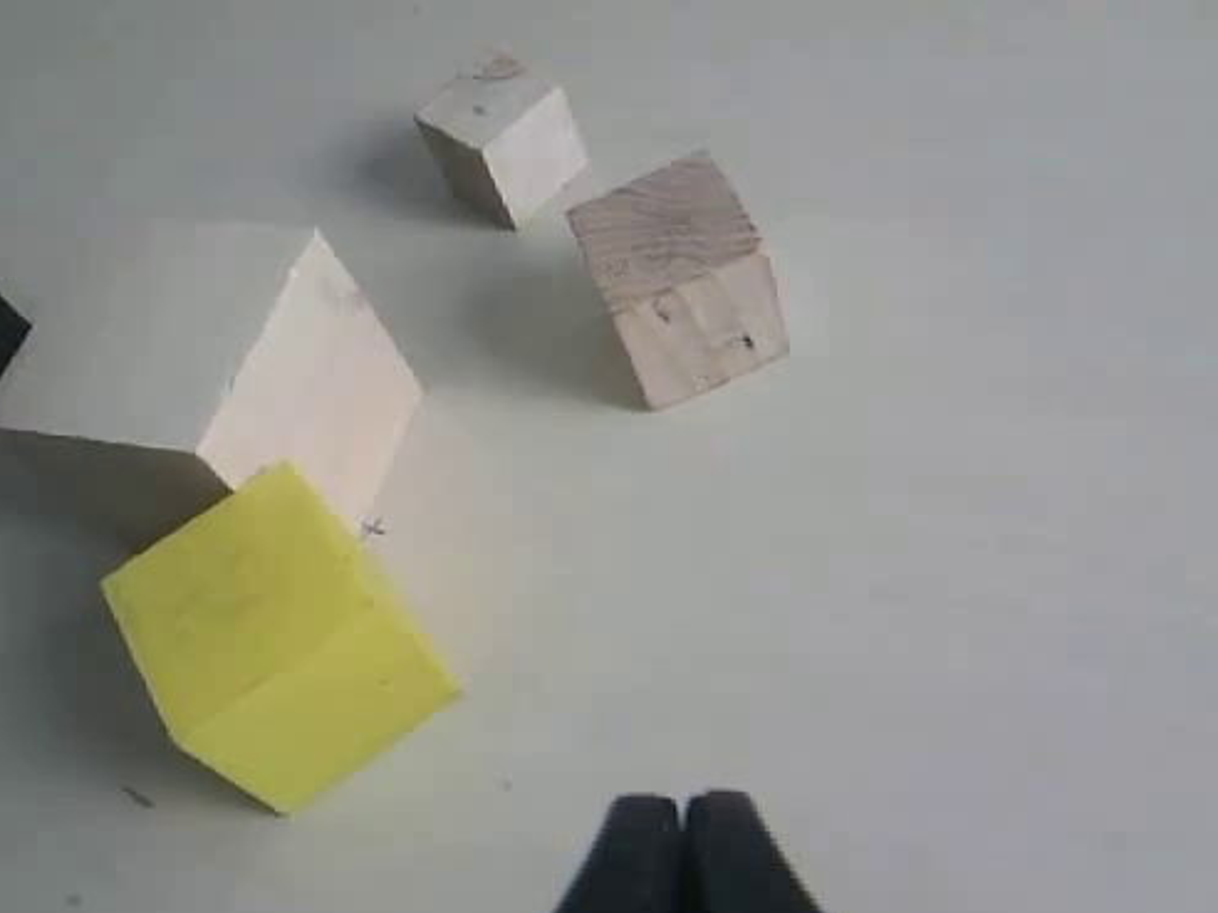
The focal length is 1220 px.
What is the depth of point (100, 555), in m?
0.418
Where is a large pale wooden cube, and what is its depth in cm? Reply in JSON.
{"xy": [214, 374], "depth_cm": 32.9}
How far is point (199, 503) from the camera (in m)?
0.353
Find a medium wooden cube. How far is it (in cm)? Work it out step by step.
Pixel: (677, 275)
Opposite edges: (640, 177), (730, 381)
Span in the image = sqrt((730 - 640)^2 + (381 - 177)^2) = 223 px
Actual span ≈ 6.8 cm
Depth = focal length * actual span / span in the image = 1220 * 6.8 / 223 = 37.2 cm
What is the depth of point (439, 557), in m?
0.386
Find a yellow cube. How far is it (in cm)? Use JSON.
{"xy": [276, 639], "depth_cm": 30.6}
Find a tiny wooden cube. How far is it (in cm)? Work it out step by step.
Pixel: (501, 139)
Opposite edges: (451, 184), (563, 90)
Span in the image = sqrt((563 - 451)^2 + (184 - 90)^2) = 146 px
Actual span ≈ 5.5 cm
Depth = focal length * actual span / span in the image = 1220 * 5.5 / 146 = 46.0 cm
